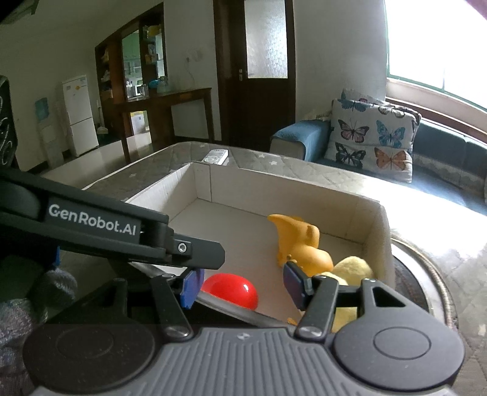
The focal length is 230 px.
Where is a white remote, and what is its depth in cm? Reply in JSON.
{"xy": [216, 157], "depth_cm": 52.0}
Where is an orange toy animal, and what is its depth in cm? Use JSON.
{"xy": [301, 244], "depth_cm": 21.8}
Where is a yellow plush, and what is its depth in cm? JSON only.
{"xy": [353, 268], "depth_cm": 17.3}
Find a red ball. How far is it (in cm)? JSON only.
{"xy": [231, 289], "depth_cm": 19.3}
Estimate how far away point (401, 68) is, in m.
1.565
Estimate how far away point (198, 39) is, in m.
1.931
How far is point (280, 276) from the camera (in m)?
0.237
